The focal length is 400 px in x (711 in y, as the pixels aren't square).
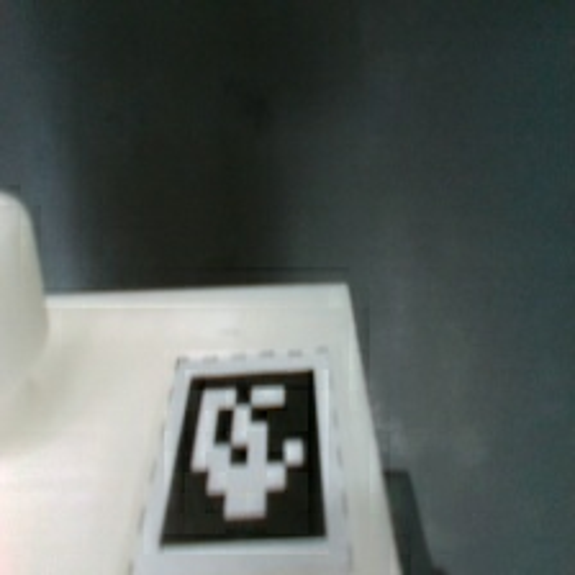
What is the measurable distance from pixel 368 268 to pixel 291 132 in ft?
0.119

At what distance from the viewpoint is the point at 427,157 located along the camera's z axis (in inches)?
5.01

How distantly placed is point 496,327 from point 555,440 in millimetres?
39

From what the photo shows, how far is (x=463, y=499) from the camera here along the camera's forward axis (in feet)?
0.516

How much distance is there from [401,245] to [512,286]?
39 mm

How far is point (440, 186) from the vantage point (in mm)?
129

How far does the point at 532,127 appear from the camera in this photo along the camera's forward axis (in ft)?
0.413

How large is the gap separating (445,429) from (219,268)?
89 millimetres

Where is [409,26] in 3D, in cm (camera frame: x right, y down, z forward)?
(3.4, -4.2, 11.9)

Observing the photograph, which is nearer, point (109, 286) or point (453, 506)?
point (109, 286)

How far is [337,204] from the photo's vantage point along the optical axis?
130mm

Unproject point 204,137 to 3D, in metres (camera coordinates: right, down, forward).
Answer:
(-0.027, -0.025, 0.124)

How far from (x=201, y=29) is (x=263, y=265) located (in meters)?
0.045

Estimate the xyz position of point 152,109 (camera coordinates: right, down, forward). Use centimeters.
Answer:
(-4.2, -2.9, 12.2)

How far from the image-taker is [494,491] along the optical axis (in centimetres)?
15.6

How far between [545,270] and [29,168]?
6.58 inches

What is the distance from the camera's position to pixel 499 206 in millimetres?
131

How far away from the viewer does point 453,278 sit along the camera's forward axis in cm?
13.6

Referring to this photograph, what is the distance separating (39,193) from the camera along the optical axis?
0.417 feet

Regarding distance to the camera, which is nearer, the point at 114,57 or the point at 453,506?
the point at 114,57

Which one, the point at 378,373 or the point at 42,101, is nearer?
the point at 42,101
